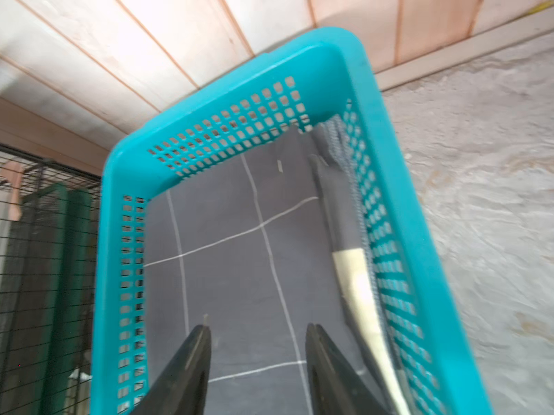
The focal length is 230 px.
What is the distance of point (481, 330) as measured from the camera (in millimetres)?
181

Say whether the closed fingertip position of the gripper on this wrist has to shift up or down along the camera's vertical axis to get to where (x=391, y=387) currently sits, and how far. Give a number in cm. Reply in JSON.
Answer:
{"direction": "down", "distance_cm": 5.0}

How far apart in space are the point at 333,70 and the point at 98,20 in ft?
0.648

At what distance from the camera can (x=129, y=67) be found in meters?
0.230

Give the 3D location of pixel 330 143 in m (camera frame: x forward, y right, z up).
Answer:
(0.183, 0.041, 0.047)

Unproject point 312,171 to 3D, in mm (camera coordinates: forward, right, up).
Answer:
(187, 27, 27)

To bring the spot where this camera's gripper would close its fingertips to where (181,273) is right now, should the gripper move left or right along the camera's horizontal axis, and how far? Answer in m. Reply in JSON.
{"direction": "left", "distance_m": 0.082}

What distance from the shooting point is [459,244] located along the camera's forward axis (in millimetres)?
194

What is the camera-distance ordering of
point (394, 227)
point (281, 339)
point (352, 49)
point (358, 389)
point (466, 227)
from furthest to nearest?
point (466, 227)
point (281, 339)
point (352, 49)
point (394, 227)
point (358, 389)

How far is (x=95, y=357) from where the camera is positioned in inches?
6.78

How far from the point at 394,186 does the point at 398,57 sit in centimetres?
18.5

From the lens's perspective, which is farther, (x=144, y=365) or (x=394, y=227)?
(x=144, y=365)

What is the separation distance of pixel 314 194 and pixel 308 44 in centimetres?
9.6

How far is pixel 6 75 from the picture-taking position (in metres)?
0.215

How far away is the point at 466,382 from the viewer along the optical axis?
0.104m

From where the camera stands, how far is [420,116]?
0.726 ft

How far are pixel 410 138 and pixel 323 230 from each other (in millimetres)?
126

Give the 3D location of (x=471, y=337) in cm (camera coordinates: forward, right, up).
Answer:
(18.2, 14.4, -9.0)

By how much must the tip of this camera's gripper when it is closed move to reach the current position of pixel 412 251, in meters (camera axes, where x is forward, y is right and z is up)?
(0.020, 0.070, 0.030)

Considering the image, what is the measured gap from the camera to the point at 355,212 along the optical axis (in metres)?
0.168

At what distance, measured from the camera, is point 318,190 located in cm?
18.1

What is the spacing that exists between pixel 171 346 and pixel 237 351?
6.2cm

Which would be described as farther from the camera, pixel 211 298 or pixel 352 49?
pixel 211 298

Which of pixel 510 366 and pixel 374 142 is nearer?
pixel 374 142

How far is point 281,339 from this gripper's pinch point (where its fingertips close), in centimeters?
8.5

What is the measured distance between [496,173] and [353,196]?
4.78 inches

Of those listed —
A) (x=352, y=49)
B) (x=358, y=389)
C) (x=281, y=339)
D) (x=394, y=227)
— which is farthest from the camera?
(x=281, y=339)
